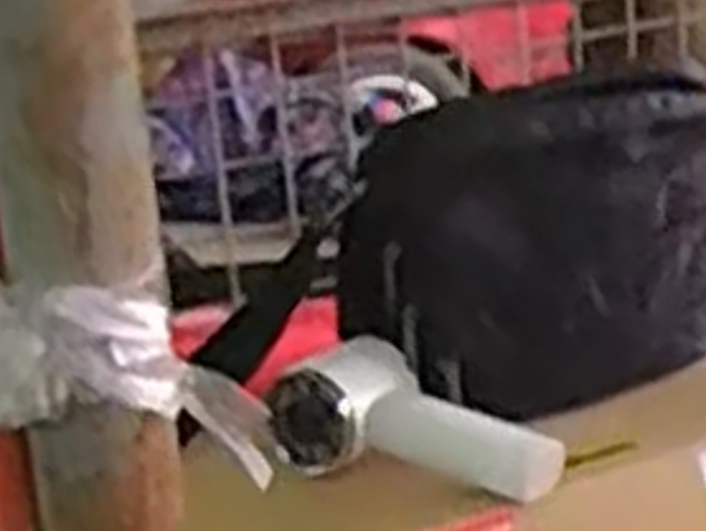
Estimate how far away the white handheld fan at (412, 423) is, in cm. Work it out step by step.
Opposite edges: (266, 407), (564, 447)
Physical span ~ 15.9 cm
Apparent span = sqrt((564 - 266)**2 + (447 - 407)**2) = 301 px
Focal length ~ 1750 px
Distance = focal length * physical span / apparent span = 1750 * 15.9 / 301 = 92.4 cm
